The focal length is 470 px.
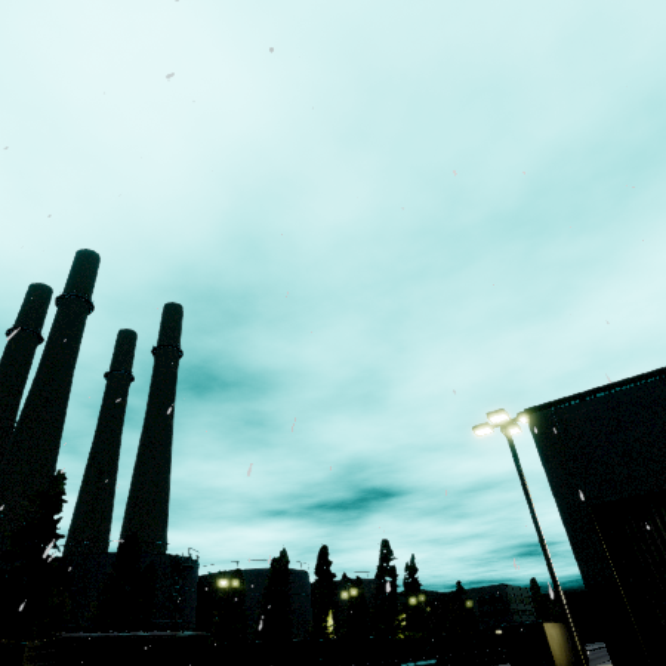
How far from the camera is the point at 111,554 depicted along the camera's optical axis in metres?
48.1

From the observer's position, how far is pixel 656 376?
11906 millimetres

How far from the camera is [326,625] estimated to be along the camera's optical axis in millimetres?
59093

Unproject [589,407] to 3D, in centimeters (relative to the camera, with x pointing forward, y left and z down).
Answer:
(1253, -671, 197)

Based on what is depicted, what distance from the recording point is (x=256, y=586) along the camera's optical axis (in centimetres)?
6300

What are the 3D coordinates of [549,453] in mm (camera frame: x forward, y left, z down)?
(12382, -5598, 3133)

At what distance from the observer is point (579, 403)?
12.7 metres

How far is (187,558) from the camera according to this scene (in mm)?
53527

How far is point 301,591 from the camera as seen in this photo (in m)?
66.7

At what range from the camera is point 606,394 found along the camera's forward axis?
12.5 m

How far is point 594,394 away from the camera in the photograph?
1249 cm
